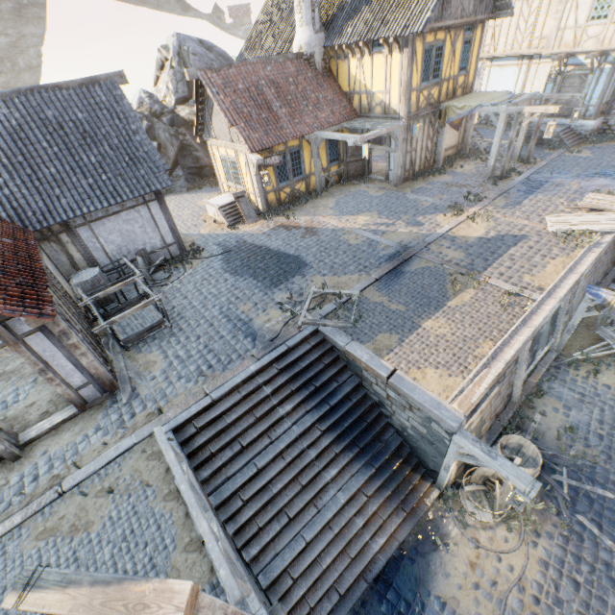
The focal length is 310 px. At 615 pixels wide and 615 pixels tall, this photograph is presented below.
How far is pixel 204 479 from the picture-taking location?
21.8ft

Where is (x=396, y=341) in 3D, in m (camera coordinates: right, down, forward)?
(2.29, 0.88, 7.91)

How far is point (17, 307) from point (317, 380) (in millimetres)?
6209

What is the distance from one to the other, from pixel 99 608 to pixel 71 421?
20.9 ft

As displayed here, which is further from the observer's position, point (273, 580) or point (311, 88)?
point (311, 88)

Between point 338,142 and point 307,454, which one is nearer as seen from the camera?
point 307,454

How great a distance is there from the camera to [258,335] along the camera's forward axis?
28.5 feet

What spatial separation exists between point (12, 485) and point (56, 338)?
3087mm

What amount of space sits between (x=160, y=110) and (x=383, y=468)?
2226 centimetres

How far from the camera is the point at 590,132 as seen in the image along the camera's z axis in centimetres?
1688

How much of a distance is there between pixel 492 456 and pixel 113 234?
12.8 metres

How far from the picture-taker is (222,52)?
2005cm

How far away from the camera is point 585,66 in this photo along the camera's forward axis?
630 inches

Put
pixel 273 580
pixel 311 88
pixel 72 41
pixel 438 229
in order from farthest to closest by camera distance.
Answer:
pixel 72 41, pixel 311 88, pixel 438 229, pixel 273 580

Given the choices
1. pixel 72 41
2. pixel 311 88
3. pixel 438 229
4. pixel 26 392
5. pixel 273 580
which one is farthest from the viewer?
pixel 72 41

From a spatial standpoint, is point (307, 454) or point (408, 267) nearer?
point (307, 454)

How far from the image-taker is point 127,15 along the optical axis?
225ft

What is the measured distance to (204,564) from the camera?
4.88m

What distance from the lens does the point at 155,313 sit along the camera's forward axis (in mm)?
9773

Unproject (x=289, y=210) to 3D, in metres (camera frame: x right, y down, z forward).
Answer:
(-0.87, -4.73, 15.05)

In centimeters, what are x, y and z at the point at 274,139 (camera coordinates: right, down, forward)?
(-143, -725, 1329)

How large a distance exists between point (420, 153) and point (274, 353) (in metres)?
13.6

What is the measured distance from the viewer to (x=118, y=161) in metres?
9.95
